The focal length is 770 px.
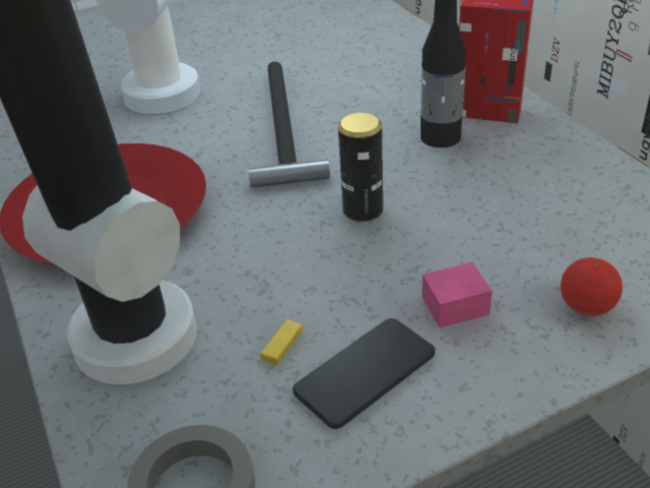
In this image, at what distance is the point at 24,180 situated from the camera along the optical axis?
42.25 inches

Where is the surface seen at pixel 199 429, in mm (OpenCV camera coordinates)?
(-117, 174, 728)

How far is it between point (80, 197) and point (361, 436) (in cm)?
33.9

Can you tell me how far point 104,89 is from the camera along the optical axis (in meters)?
1.31

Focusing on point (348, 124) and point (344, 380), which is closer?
point (344, 380)

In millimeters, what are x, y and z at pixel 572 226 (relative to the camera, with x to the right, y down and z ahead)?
(309, -22, 962)

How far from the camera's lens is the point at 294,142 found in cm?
115.0

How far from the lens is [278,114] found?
1.17 m

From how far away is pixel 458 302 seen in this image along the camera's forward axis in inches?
32.50

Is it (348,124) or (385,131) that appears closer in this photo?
(348,124)

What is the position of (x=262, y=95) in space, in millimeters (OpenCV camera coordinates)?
(-102, -243, 1269)

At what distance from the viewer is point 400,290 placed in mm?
892

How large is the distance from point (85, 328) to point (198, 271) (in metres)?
0.16

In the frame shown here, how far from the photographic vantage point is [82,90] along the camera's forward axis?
63.6cm

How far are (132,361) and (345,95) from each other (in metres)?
0.63

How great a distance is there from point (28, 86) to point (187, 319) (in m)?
0.31

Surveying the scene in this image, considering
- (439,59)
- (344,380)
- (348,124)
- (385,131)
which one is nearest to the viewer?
(344,380)

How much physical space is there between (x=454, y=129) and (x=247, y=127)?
12.51 inches

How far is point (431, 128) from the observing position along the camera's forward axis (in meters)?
1.10

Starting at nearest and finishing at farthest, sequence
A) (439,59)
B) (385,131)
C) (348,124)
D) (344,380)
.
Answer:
(344,380) → (348,124) → (439,59) → (385,131)

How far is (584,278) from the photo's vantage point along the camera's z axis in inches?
31.85

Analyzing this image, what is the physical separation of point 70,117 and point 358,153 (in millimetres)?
378
